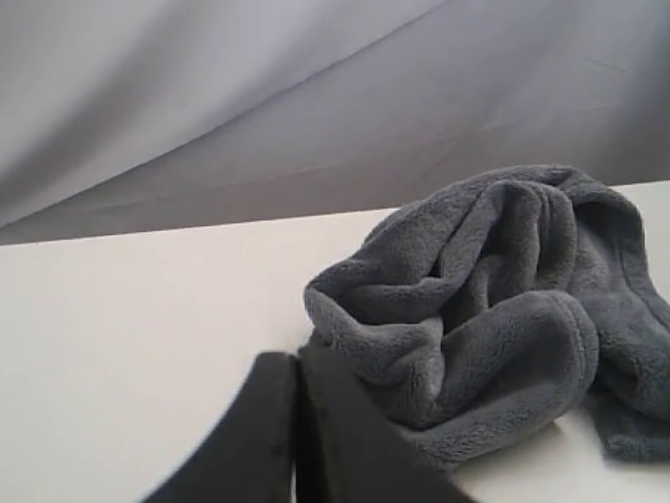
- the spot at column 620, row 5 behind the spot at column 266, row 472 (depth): 44.4 inches
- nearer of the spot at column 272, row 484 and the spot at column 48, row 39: the spot at column 272, row 484
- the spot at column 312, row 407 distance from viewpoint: 3.8 inches
